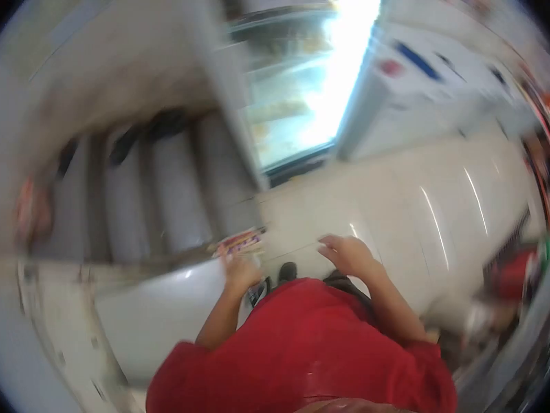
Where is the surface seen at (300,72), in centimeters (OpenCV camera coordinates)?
(10.3, -52.8, 71.1)

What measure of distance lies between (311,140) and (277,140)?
0.275 meters

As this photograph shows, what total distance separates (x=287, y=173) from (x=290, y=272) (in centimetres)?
63.5

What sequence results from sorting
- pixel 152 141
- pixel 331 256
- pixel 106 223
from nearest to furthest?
pixel 331 256
pixel 106 223
pixel 152 141

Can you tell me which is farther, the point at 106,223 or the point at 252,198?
the point at 252,198

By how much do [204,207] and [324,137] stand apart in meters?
0.869

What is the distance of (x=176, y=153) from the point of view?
125.6cm

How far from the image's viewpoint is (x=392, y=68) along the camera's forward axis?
0.682m

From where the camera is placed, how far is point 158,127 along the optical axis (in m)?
1.199

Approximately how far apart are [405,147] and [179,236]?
5.439 feet

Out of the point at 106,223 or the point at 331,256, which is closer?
the point at 331,256

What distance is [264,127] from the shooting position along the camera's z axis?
94.1 cm

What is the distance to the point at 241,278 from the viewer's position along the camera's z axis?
1.733 feet

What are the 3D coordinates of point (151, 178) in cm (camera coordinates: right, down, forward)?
(-76.3, -17.7, 113.9)

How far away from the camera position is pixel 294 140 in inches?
46.28

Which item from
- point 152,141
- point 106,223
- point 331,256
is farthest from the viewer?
point 152,141

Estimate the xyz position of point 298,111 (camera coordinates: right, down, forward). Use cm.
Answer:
(11.6, -46.3, 95.9)

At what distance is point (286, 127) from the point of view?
40.59 inches

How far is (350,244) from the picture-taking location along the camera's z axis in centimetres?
42.0

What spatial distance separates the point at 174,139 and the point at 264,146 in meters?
0.656

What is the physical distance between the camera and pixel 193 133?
1309 millimetres

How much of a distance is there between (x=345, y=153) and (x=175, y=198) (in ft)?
3.799
